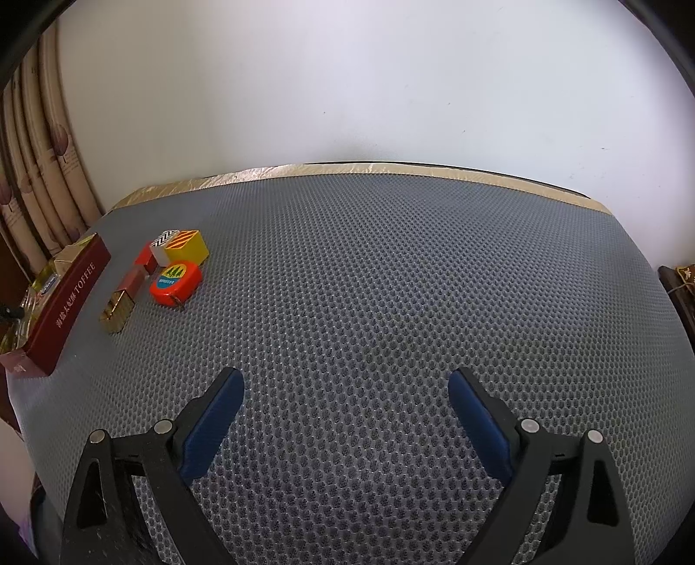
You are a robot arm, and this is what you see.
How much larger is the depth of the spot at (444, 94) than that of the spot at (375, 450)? 19.0 cm
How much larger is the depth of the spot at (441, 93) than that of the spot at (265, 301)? 10.8 cm
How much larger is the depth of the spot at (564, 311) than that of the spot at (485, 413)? 8.3 cm
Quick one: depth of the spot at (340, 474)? 10.9 cm
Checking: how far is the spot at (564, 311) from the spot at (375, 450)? 17.1 cm
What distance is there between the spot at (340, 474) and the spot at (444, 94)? 47.1 cm
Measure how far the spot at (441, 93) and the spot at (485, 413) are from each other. 43.4 cm
